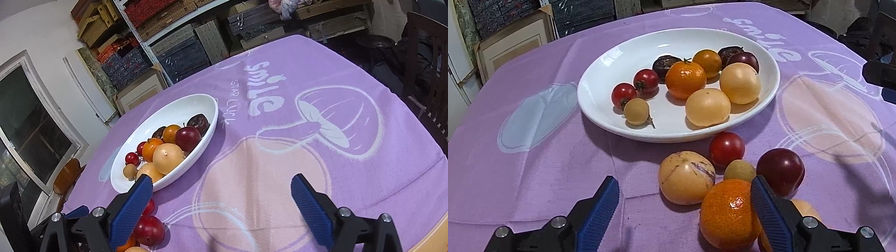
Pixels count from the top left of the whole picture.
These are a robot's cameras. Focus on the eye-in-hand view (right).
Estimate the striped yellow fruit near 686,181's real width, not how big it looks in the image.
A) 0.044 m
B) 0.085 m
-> A
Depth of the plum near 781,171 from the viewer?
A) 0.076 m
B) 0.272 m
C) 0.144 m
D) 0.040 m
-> C
